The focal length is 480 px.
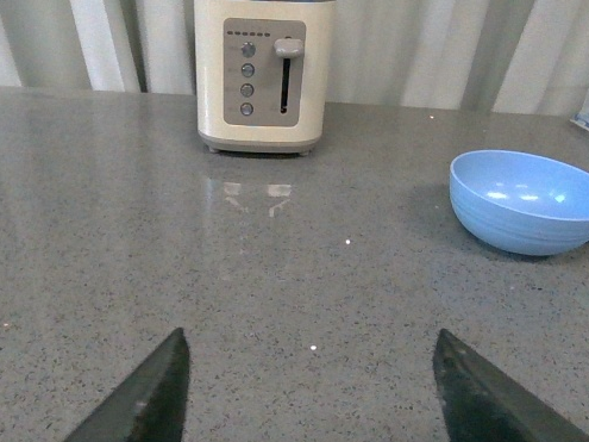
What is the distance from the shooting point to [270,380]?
0.277 m

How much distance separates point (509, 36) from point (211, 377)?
732 millimetres

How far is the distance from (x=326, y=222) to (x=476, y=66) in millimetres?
500

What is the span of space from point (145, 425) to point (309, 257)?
1.078 feet

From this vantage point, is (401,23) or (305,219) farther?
(401,23)

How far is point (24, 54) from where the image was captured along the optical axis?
0.770 m

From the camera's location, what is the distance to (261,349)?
0.299m

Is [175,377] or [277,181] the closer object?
[175,377]

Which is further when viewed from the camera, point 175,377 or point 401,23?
point 401,23

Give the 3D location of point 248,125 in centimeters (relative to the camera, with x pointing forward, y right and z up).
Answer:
(54.0, -5.3, 10.7)

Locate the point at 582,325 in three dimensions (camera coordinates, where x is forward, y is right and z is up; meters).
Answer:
(0.346, 0.204, -0.075)

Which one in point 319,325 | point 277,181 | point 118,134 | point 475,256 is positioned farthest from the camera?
point 118,134

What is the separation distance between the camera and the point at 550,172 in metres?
0.464

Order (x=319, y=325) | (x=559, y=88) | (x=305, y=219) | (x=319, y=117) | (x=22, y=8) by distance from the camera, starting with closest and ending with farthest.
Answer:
1. (x=319, y=325)
2. (x=305, y=219)
3. (x=319, y=117)
4. (x=22, y=8)
5. (x=559, y=88)

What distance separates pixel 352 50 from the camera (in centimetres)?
76.7

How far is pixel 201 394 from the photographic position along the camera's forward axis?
0.863 feet

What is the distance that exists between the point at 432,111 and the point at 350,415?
0.647 metres

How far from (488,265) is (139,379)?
0.379m

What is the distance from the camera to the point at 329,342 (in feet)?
1.018

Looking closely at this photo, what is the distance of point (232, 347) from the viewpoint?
0.298m

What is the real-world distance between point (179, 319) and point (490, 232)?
25.9 cm

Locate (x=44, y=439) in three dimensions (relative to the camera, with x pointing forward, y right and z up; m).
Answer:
(0.230, -0.129, -0.112)

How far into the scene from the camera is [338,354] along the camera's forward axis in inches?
11.85
